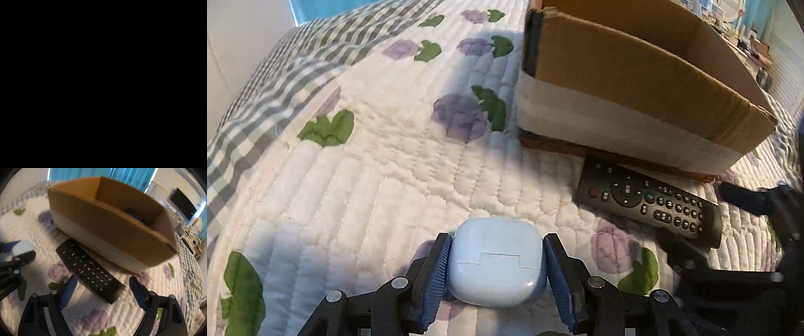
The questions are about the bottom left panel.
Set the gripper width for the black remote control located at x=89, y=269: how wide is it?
Around 41 mm, I'd say.
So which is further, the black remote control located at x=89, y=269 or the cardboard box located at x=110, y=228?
The more distant is the black remote control.
